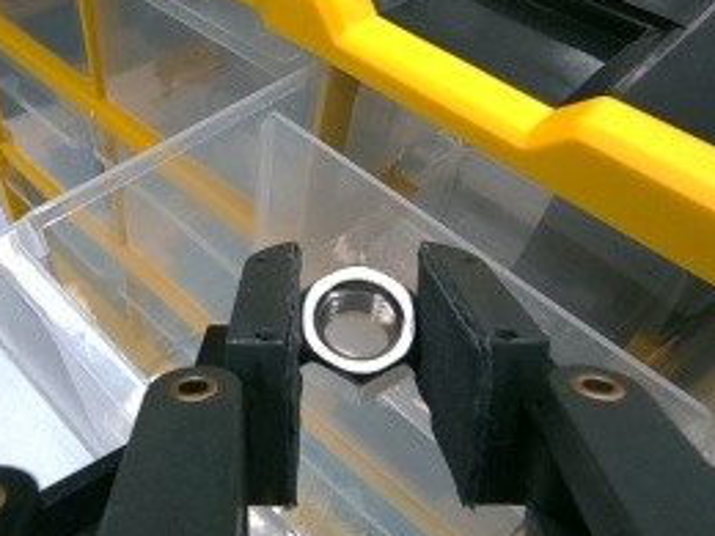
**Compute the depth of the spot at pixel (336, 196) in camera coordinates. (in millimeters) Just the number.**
146

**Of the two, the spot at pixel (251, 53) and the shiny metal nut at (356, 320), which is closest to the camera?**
shiny metal nut at (356, 320)

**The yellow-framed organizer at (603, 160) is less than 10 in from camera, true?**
yep

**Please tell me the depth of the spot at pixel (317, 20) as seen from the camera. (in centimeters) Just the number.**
14.7

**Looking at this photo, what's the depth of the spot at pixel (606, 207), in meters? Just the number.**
0.127

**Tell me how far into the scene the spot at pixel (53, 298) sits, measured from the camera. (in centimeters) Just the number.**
9.8

